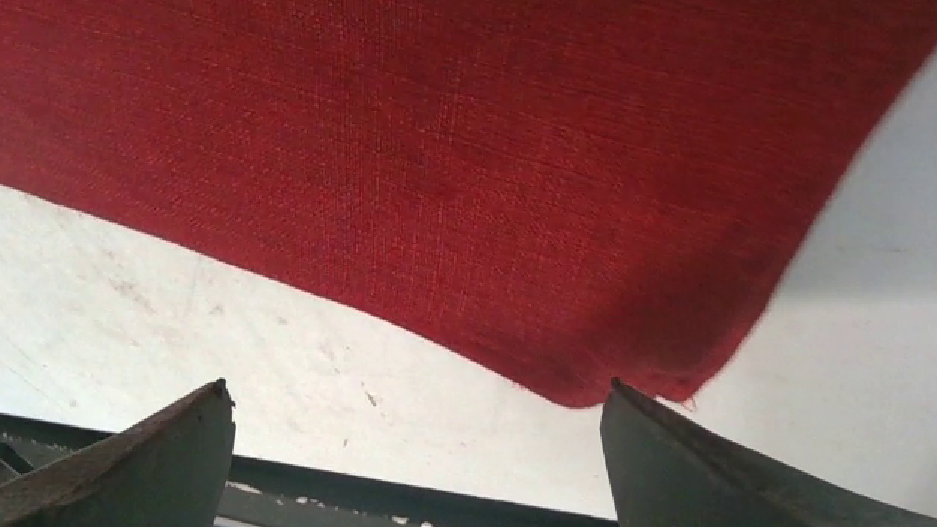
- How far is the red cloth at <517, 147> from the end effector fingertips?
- 5.9 centimeters
